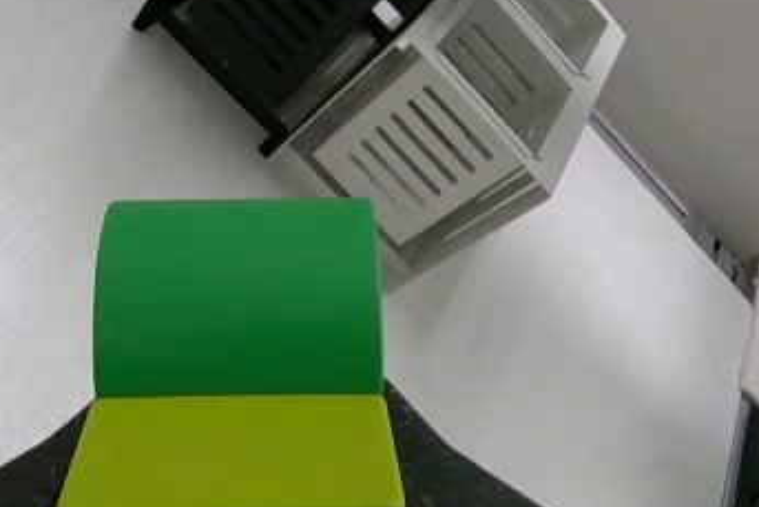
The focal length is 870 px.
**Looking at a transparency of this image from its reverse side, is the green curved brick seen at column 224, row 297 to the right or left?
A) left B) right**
B)

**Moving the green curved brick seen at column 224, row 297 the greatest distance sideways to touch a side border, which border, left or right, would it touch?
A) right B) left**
A)

